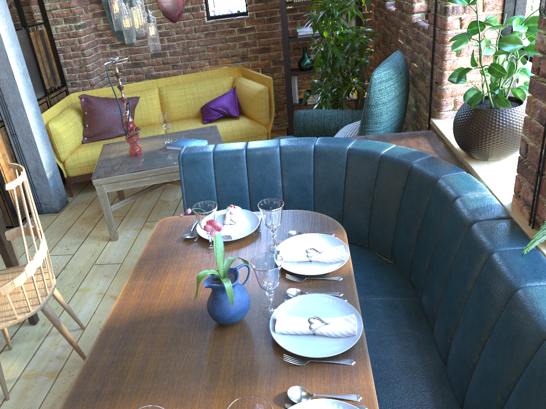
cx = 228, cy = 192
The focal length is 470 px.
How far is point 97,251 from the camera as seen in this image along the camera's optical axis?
10.8 ft

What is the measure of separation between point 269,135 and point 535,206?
2945mm

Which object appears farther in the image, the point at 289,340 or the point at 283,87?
the point at 283,87

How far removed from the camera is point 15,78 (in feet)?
11.3

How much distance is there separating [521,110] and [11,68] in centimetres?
320

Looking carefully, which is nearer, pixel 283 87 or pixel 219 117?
pixel 219 117

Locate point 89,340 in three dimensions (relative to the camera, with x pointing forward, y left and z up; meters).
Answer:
(2.46, 0.73, -0.78)

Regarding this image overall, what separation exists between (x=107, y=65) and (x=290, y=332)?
7.52 ft

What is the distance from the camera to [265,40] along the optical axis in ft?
15.0

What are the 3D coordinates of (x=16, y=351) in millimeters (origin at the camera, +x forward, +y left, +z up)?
(2458, 1108, -835)

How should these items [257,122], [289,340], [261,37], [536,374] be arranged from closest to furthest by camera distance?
[536,374]
[289,340]
[257,122]
[261,37]

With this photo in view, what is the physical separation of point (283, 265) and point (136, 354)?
1.95 ft

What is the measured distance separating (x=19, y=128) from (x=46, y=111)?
0.44 meters

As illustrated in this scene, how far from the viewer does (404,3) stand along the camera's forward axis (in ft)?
9.89

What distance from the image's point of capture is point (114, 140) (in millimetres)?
4236

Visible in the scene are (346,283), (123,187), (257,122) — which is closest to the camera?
(346,283)

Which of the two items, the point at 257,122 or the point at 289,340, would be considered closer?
the point at 289,340

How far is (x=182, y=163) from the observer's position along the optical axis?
2433 millimetres

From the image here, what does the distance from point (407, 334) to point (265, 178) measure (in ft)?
3.28

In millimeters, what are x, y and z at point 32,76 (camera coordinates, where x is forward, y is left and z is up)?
(4103, 1710, 1014)

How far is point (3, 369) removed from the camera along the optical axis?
2.35m

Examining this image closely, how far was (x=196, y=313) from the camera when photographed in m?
1.52

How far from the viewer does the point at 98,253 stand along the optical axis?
3.25 m
